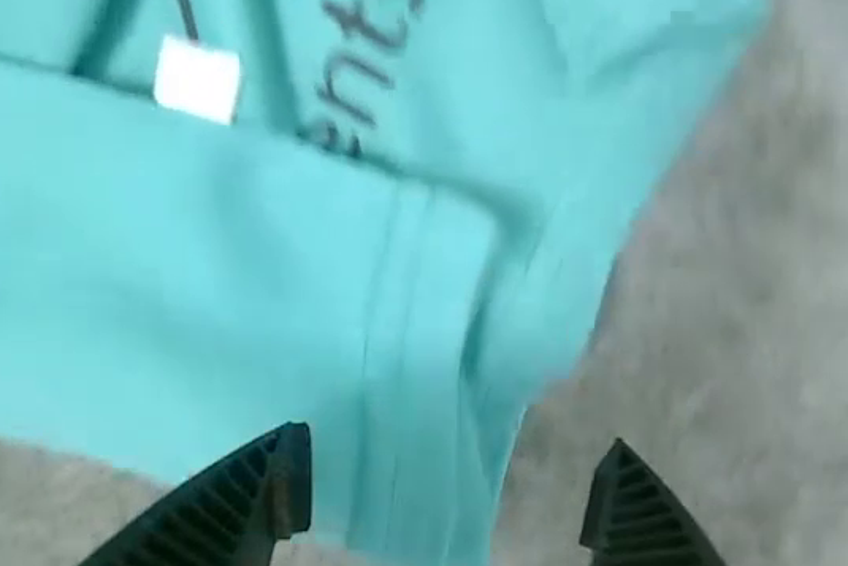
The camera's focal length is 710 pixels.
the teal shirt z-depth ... 143 millimetres.
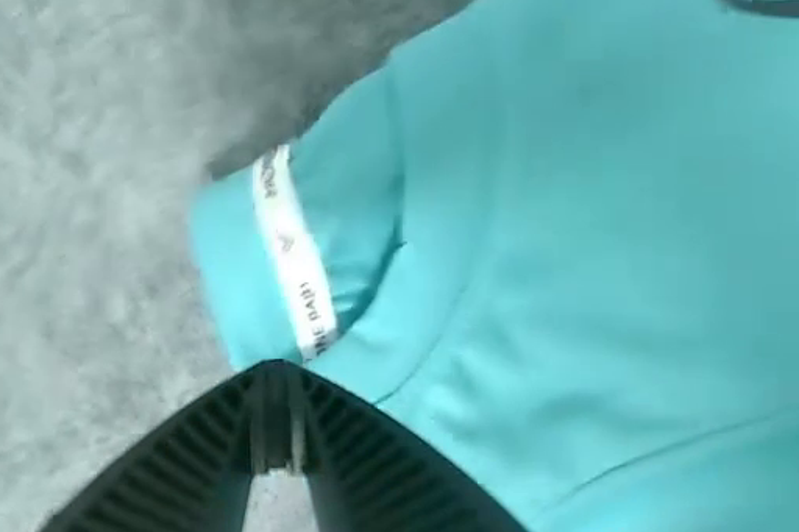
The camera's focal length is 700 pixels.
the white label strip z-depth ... 176 millimetres.
